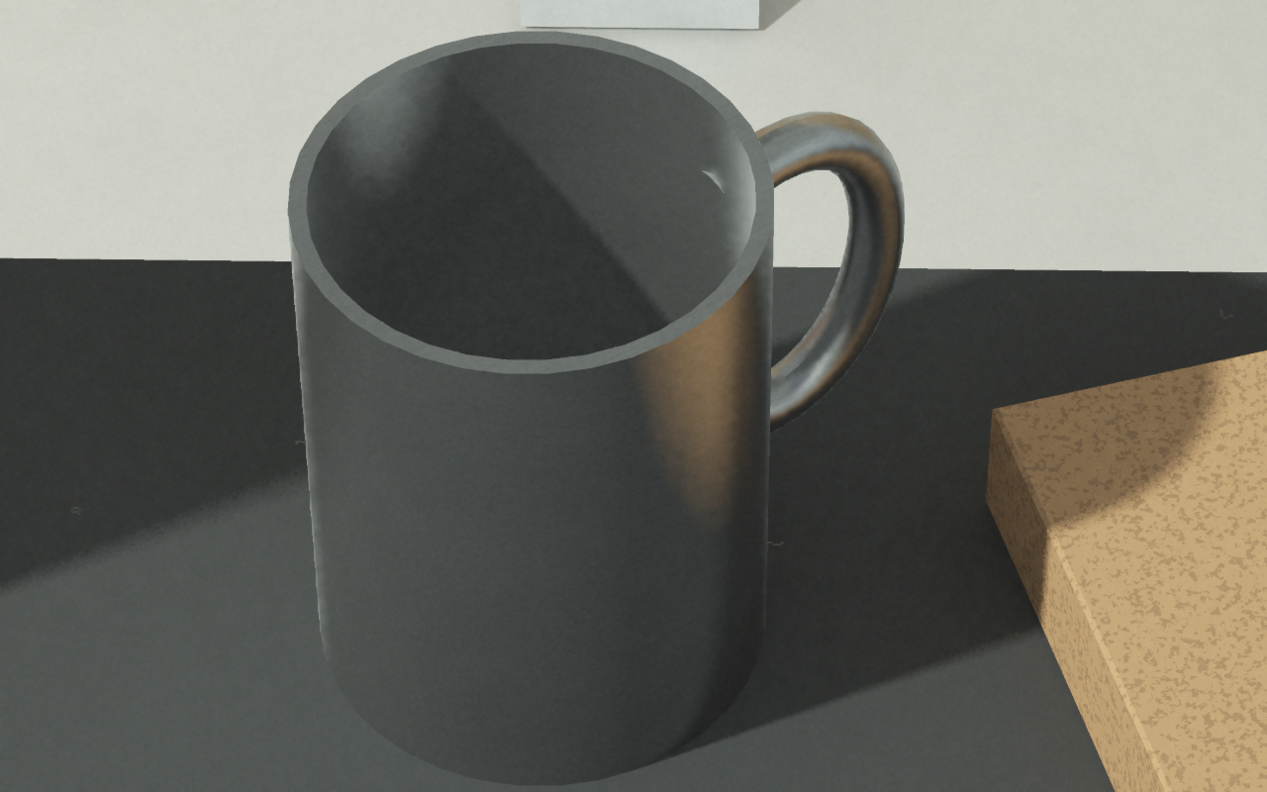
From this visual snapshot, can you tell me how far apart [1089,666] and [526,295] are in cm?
11.8

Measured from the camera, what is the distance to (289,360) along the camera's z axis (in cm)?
95.0

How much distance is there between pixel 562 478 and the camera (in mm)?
824

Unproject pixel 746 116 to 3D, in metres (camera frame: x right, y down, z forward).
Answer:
(0.050, -0.124, 2.290)

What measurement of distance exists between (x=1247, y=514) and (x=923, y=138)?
1.399 metres

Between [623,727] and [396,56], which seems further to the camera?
[396,56]

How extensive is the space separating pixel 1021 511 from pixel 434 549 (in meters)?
0.117

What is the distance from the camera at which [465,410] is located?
0.814m

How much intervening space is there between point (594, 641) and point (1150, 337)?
5.93 inches

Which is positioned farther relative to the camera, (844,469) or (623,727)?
(844,469)

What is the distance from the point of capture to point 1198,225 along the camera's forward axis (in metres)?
2.242

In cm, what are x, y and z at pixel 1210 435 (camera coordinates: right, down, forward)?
(10.1, 0.7, 90.1)

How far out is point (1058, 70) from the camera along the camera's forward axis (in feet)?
7.576

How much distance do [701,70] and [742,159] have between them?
147.2 centimetres

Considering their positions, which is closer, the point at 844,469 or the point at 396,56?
the point at 844,469

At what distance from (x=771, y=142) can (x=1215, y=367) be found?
10.3 cm

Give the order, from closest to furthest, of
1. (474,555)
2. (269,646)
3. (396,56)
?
1. (474,555)
2. (269,646)
3. (396,56)

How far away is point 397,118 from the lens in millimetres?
859

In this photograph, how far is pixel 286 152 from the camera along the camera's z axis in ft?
7.467

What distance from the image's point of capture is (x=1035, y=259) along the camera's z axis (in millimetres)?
2228

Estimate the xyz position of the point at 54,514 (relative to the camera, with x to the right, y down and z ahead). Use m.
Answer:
(-0.104, 0.021, 0.924)

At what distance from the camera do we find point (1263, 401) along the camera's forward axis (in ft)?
2.973

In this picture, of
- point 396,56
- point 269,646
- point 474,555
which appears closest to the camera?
point 474,555
